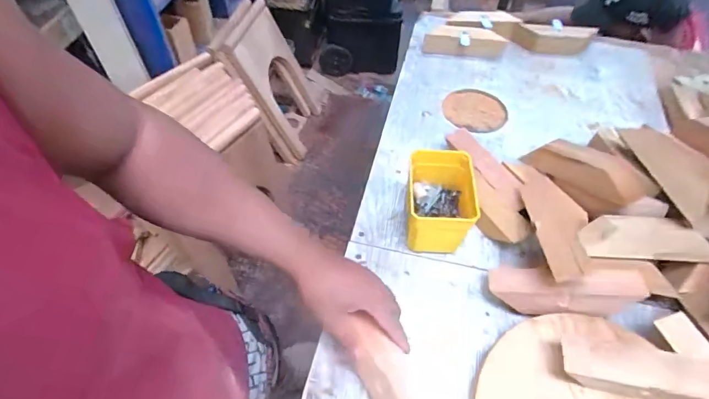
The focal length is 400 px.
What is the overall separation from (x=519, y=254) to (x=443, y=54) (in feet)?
1.470

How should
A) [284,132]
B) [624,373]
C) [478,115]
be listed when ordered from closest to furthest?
[624,373], [478,115], [284,132]

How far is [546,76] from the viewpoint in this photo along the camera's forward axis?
30.67 inches

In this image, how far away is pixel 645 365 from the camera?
1.281 feet

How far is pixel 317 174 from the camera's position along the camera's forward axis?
1740mm

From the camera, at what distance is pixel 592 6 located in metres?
1.126

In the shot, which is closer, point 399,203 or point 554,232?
point 554,232

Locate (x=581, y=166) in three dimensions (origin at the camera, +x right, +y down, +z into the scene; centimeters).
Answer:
(30.0, -4.4, 53.0)

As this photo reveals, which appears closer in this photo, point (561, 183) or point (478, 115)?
point (561, 183)

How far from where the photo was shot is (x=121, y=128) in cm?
31.9

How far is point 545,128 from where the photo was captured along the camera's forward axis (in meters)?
0.688

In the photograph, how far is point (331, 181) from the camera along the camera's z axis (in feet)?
5.638

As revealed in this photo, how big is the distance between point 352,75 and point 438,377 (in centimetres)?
190.9

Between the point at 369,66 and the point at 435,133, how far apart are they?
1559 millimetres

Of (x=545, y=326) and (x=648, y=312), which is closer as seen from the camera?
(x=545, y=326)

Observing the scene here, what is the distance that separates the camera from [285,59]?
1.770 meters

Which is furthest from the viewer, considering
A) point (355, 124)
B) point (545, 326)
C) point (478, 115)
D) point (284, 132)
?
point (355, 124)

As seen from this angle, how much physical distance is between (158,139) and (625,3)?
1226 mm

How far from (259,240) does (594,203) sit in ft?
1.420

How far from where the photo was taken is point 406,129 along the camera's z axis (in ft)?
2.278

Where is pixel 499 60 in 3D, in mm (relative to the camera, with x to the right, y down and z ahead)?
(285, -272, 786)

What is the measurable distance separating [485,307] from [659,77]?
607 mm

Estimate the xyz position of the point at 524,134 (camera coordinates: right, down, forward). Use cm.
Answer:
(28.8, -11.0, 68.0)
